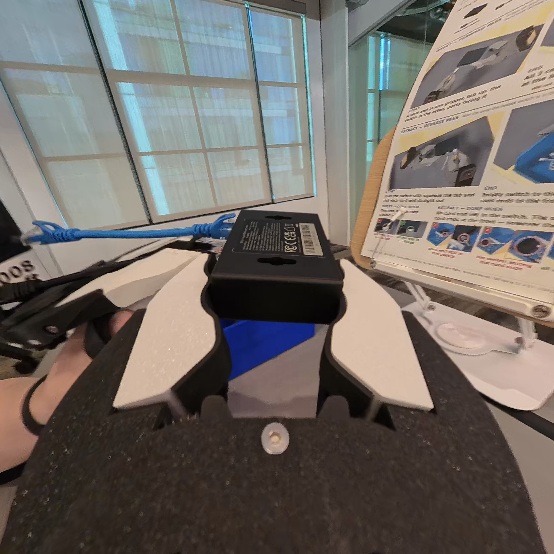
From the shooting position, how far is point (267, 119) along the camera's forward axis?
2.90 meters

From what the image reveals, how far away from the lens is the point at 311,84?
2.99 metres

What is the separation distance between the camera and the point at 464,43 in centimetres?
31.8

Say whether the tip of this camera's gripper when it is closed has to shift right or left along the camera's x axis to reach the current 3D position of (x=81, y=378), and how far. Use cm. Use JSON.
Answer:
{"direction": "left", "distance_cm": 5.2}

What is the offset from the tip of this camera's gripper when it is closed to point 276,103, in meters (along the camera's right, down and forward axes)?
(-0.008, -2.159, 2.767)

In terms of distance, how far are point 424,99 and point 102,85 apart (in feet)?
9.52

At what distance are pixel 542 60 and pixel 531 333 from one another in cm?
31.1

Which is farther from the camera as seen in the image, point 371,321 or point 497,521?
point 371,321

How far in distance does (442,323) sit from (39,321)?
20.51 inches

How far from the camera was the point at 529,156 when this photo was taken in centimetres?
24.1

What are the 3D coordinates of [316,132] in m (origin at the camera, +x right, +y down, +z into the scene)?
(0.548, -1.992, 3.213)

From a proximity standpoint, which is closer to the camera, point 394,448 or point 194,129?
point 394,448

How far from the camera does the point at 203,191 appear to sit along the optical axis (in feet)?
9.03

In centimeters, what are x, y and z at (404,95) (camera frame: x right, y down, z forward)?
(213.5, -303.0, 387.7)

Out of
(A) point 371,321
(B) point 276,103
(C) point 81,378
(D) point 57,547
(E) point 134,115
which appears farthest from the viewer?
(B) point 276,103

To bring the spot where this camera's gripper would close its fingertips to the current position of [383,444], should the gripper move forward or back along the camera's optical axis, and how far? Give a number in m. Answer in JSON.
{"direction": "back", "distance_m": 0.095}

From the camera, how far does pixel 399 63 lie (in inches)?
143.70

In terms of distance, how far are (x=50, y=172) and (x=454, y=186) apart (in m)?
2.99

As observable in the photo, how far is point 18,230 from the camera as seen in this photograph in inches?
6.74

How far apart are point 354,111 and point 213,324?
3929mm

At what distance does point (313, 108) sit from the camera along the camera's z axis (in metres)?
3.09

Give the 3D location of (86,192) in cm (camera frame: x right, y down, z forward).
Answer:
(-183.8, -81.3, 223.8)

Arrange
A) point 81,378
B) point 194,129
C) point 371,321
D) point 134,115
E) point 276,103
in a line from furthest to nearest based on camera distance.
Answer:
point 276,103 > point 194,129 > point 134,115 > point 371,321 > point 81,378

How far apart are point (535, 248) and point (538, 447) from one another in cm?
20.3

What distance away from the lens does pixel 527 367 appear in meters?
0.32

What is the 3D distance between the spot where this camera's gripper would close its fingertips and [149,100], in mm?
3026
